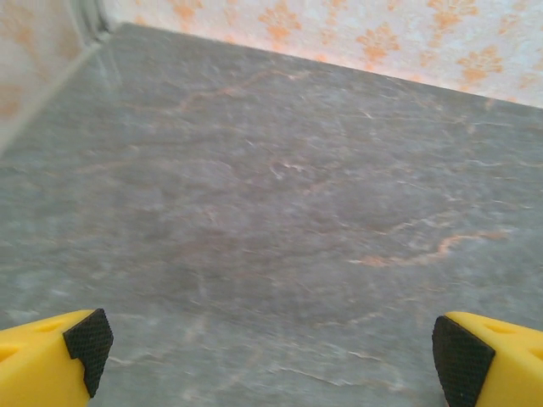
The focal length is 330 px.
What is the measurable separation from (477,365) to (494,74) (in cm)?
52.0

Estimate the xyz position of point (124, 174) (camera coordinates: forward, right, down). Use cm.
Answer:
(33.3, -14.3, -3.0)

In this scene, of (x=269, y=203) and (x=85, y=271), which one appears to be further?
(x=269, y=203)

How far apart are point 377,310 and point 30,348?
0.854 ft

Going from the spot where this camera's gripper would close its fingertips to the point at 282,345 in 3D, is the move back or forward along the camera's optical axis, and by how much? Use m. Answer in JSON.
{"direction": "forward", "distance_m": 0.161}

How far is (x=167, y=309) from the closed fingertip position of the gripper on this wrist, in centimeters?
19.2

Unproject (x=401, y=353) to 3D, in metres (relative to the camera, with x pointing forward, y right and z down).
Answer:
(0.260, 0.106, 0.117)

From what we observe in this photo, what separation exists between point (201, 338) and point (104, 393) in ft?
0.234

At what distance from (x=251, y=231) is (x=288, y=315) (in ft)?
0.269

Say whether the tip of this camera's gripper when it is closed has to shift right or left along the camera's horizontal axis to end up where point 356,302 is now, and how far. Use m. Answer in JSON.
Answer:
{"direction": "right", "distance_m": 0.074}

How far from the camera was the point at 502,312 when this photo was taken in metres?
0.289

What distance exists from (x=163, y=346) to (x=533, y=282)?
0.334 meters

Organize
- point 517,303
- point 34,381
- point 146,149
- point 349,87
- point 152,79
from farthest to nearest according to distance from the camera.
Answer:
point 349,87, point 152,79, point 146,149, point 517,303, point 34,381

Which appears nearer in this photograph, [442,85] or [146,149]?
[146,149]

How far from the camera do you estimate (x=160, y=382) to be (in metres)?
0.232

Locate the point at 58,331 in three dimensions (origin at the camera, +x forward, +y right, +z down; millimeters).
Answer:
(76, -48, 29)

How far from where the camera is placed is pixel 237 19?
479mm

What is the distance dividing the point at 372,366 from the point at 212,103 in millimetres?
328

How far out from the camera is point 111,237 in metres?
0.292

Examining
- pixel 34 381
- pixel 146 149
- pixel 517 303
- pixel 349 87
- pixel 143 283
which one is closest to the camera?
pixel 34 381

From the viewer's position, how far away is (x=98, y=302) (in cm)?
25.9

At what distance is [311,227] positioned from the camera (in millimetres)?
319

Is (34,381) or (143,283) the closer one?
(34,381)

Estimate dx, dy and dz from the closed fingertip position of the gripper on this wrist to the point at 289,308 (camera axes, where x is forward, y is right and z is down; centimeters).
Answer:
(17.9, 1.7, 5.0)

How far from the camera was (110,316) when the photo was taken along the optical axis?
0.831 ft

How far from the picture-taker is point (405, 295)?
28.9cm

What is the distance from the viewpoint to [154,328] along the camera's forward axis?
0.252 m
